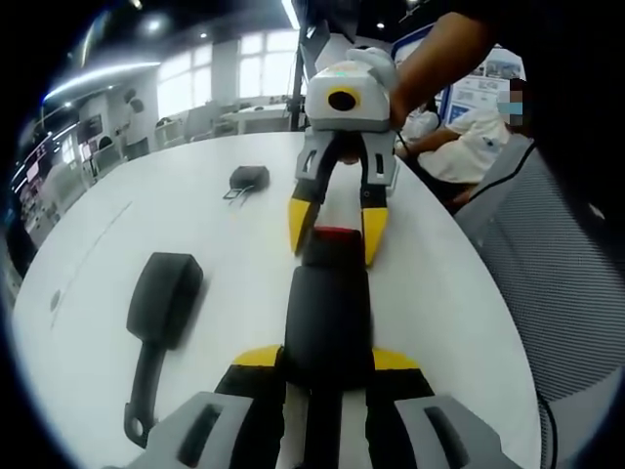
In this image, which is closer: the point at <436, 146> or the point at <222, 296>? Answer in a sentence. Of the two, the point at <436, 146> and the point at <222, 296>, the one nearest the camera is the point at <222, 296>.
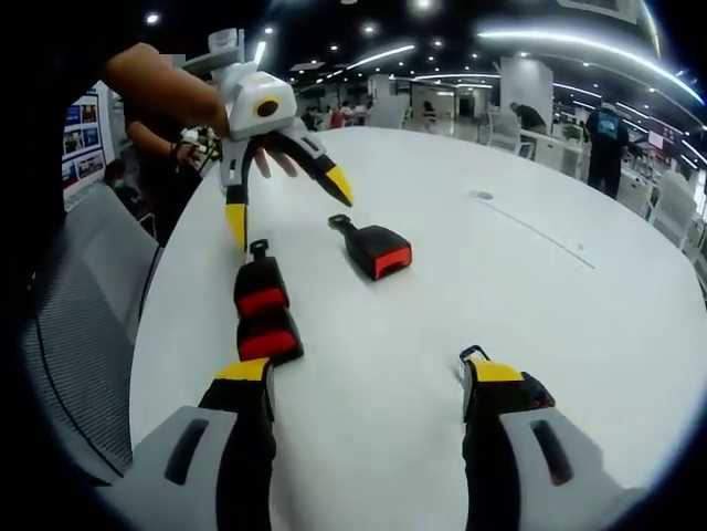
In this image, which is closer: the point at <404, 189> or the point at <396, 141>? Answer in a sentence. Of the two, the point at <404, 189> and the point at <396, 141>, the one nearest the camera is the point at <404, 189>.
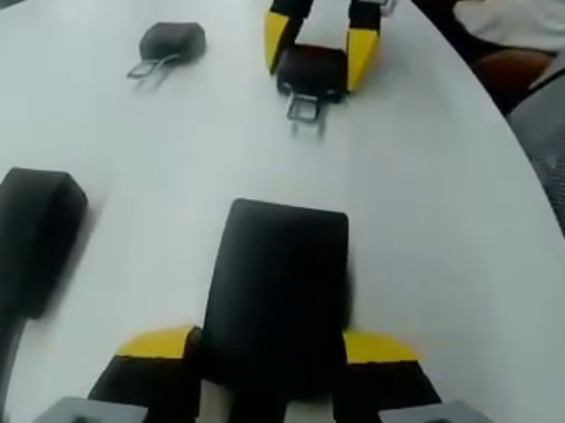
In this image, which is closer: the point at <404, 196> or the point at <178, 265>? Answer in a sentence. Of the two, the point at <404, 196> and the point at <178, 265>, the one nearest the camera is the point at <178, 265>.
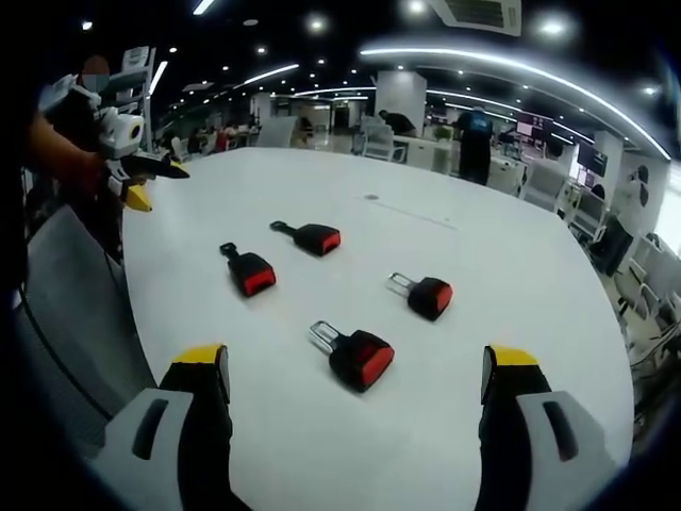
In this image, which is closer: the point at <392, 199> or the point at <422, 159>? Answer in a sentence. Of the two, the point at <392, 199> and the point at <422, 159>, the one nearest the camera is the point at <392, 199>.
